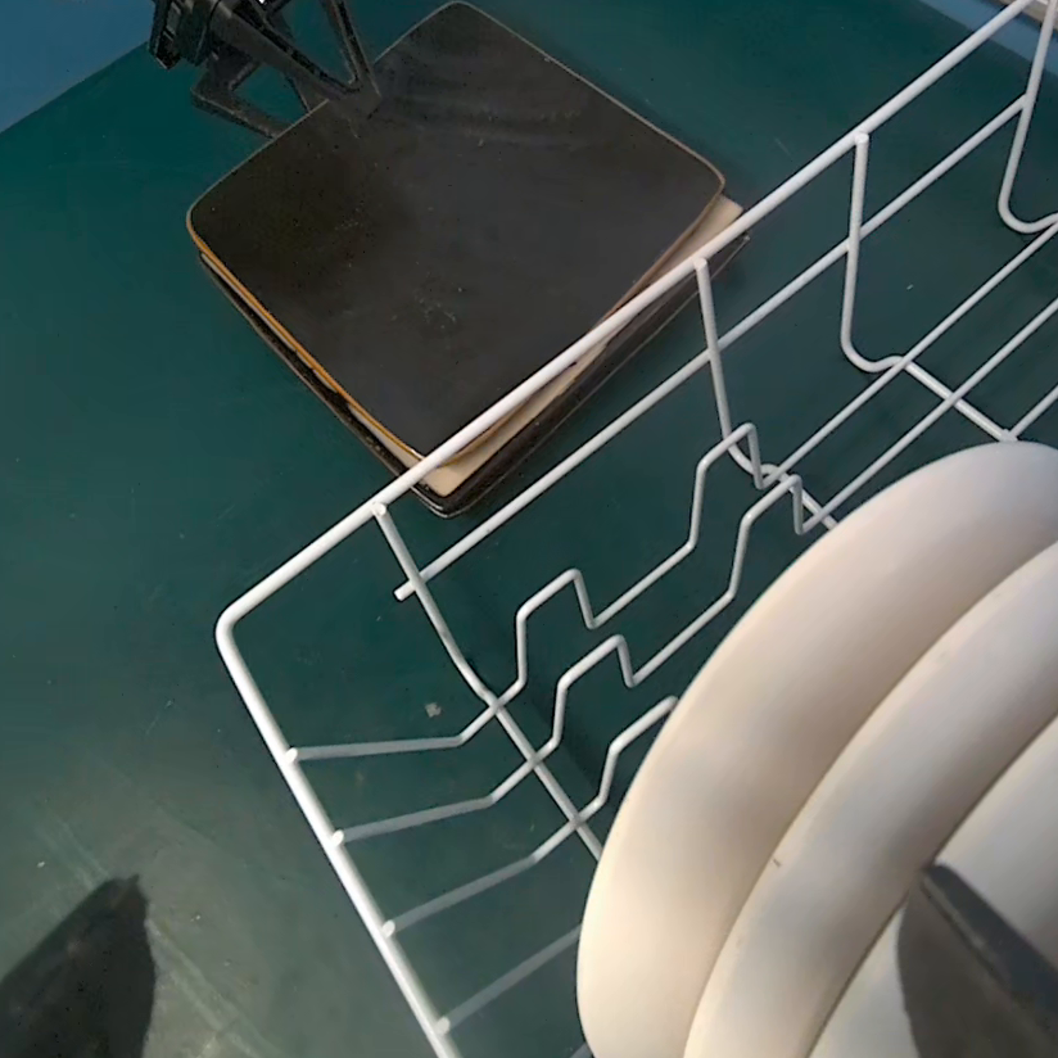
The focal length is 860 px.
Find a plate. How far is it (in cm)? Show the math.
Position in the image: (939, 538)
Edges: (583, 1021), (1012, 443)
Size in pixels = sqrt((1012 - 583)**2 + (1021 - 443)**2) = 720 px
True size ~ 15.7 cm
Depth = focal length * true size / size in pixels = 860 * 15.7 / 720 = 18.8 cm
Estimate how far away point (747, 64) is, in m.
0.52
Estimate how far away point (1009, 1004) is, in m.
0.07
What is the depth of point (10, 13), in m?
0.61
